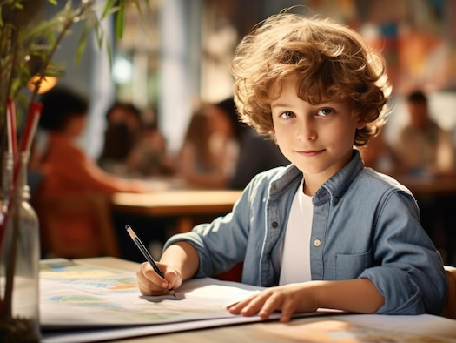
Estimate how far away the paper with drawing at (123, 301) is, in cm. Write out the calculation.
Edge pixels: (39, 289), (259, 289)
Actual size ≈ 30.8 cm
Apparent size = 259 − 39 = 220 px
Focal length ≈ 780 px
Depth = focal length × actual size / apparent size = 780 × 30.8 / 220 = 109.2 cm
